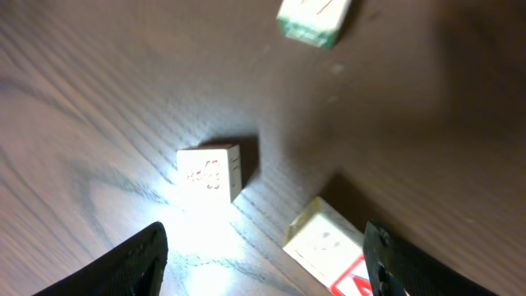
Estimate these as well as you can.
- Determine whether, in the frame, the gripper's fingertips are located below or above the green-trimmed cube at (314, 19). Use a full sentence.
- In the frame, the gripper's fingertips are below the green-trimmed cube at (314, 19).
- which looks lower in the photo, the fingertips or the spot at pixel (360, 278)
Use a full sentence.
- In the photo, the spot at pixel (360, 278) appears lower than the fingertips.
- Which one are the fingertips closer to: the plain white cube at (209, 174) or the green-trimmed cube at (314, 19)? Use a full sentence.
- From the fingertips, the nearer of the plain white cube at (209, 174) and the green-trimmed cube at (314, 19) is the plain white cube.
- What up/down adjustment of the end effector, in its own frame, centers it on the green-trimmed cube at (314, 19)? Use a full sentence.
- The TCP, moving up or down in the end effector's frame to center on the green-trimmed cube at (314, 19), needs to go 2.9 inches up.
